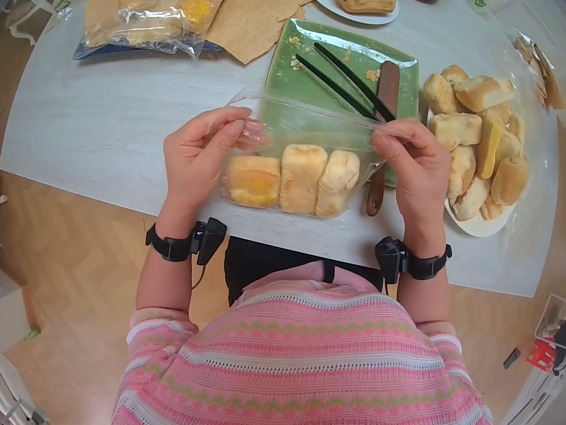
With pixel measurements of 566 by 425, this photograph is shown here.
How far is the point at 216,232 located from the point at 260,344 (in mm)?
166

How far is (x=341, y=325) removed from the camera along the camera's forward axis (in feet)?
0.708

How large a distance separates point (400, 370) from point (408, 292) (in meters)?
0.155

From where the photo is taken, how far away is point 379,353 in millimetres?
183

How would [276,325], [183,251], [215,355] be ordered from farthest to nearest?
1. [183,251]
2. [276,325]
3. [215,355]

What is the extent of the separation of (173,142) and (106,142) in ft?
0.712

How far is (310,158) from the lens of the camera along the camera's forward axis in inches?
10.24

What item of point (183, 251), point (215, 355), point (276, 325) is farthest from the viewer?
point (183, 251)

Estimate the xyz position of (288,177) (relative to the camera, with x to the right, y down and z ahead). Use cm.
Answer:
(0.6, -4.0, 27.3)

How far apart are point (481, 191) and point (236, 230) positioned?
404 mm

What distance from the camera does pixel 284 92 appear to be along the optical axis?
1.029 ft

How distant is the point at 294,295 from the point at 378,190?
0.591 feet

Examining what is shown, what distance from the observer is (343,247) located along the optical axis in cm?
35.8

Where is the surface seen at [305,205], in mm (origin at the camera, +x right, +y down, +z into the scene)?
(29, -8, 311)

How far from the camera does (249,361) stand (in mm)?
184

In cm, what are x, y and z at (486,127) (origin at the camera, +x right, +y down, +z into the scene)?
(30.5, -13.1, 25.3)

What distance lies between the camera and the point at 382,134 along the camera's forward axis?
0.705 ft

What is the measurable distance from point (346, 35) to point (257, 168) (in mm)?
269

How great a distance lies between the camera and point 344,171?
25.7 centimetres

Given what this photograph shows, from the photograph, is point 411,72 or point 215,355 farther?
point 411,72

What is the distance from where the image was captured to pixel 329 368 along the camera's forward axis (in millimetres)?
173
